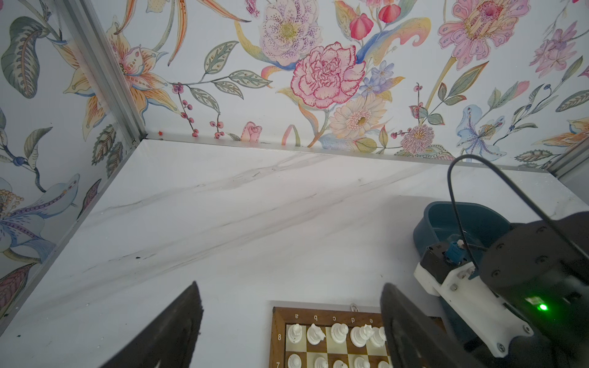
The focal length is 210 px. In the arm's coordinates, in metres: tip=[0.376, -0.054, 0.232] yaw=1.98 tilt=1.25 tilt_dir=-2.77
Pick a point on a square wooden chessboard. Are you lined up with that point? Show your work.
Square wooden chessboard: at (344, 351)
Going straight down, the gripper lands at: (268, 359)
Error right in the image ~ 0.093 m
Error up in the image ~ 0.008 m
Image right, in the arm's axes = (cos(yaw), sin(yaw)) = (cos(1.98), sin(1.98)) = (-0.398, 0.917)
Image up, in the arm's axes = (-sin(yaw), cos(yaw)) = (-0.917, -0.398)
Move = error right * image right + error up * image up = 0.093 * (-0.398, 0.917) + 0.008 * (-0.917, -0.398) = (-0.044, 0.082) m
Goal = tip + move = (0.376, -0.054) + (-0.044, 0.082) = (0.332, 0.028) m
Distance to move = sqrt((-0.044)**2 + 0.082**2) = 0.093 m
Lined up (within 0.02 m)? 0.093 >= 0.02, so no
